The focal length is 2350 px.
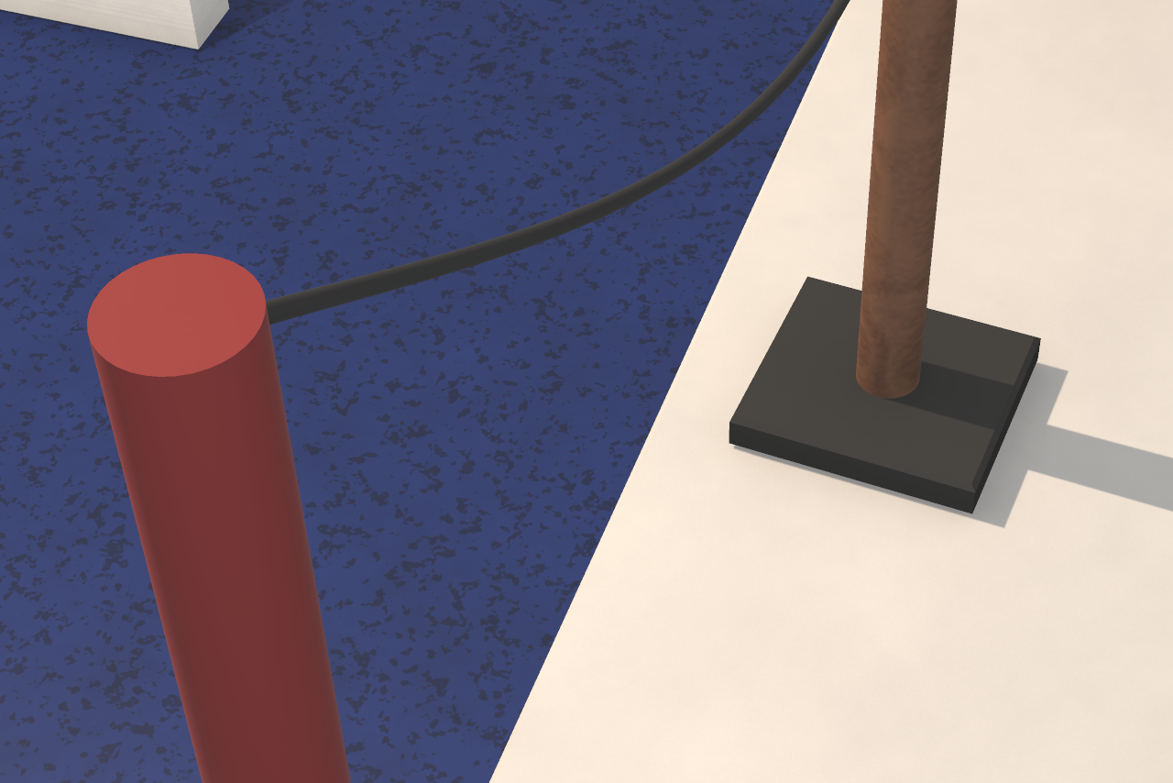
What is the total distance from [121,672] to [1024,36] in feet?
2.84

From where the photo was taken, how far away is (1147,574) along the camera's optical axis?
80.1 centimetres

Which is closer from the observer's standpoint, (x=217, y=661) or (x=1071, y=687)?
(x=217, y=661)

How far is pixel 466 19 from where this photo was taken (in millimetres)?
2130

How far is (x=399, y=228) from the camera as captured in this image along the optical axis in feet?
6.34

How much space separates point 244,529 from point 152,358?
1.39 inches

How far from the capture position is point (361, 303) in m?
1.87

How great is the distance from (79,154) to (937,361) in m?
1.30

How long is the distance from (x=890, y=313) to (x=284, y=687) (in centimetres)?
46.6

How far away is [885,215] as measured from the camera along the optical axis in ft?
2.57

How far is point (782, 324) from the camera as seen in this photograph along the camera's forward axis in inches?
34.37

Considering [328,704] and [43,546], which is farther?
[43,546]

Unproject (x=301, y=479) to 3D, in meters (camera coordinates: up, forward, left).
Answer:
(-0.066, 1.741, 0.211)

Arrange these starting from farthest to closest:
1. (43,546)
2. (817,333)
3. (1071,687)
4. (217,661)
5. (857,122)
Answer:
(43,546) → (857,122) → (817,333) → (1071,687) → (217,661)

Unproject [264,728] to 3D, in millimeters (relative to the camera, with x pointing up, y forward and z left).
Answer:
(-55, 384, 53)

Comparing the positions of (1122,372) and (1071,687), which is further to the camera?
(1122,372)

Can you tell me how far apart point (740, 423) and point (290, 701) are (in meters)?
0.47

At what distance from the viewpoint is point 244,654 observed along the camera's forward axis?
0.37 m

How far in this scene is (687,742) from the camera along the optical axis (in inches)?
29.84

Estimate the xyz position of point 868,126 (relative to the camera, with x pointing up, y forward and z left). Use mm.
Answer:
(110, 972, -117)

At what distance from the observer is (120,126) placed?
2.04m

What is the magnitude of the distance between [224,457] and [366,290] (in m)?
0.06

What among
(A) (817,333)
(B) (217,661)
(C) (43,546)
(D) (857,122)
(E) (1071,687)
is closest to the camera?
(B) (217,661)
